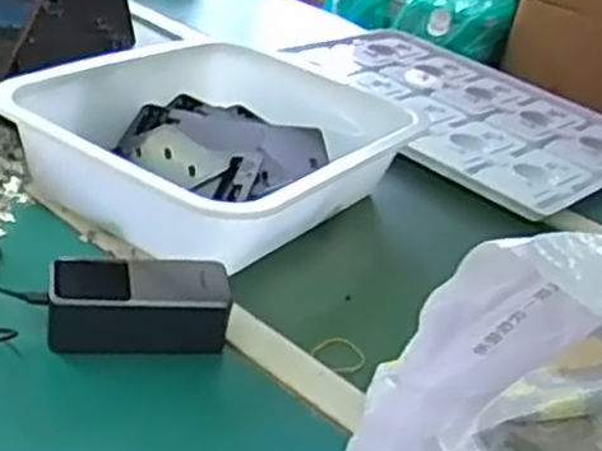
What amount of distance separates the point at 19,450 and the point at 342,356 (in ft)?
0.846

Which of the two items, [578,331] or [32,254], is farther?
[32,254]

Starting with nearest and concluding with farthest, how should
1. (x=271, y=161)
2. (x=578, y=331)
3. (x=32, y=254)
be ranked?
(x=578, y=331) < (x=32, y=254) < (x=271, y=161)

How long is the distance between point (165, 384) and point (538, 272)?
309mm

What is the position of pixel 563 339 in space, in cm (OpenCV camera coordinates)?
(13.7, 6.0, 44.7)

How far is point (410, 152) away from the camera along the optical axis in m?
1.002

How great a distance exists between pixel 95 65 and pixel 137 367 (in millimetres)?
364

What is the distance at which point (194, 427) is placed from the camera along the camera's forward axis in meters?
0.564

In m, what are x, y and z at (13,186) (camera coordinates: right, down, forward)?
(-0.267, -0.036, 0.768)

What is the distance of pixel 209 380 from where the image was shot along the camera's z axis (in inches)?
23.96

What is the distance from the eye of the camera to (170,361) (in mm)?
617

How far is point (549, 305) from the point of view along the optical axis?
0.443m

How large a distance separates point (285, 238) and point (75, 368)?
25.1 cm

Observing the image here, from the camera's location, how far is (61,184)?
74.8 cm

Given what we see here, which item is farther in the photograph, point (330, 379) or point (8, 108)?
point (8, 108)

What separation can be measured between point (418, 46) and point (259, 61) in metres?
0.461

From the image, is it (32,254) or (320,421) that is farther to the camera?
(32,254)

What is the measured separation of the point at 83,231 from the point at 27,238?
5.1cm

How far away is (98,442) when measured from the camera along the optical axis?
1.752 ft

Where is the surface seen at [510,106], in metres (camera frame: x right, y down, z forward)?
(0.299, -0.170, 1.224)

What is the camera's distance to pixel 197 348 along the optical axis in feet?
2.041

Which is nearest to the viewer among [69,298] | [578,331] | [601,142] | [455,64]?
[578,331]

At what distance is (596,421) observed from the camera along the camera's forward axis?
39.0 centimetres
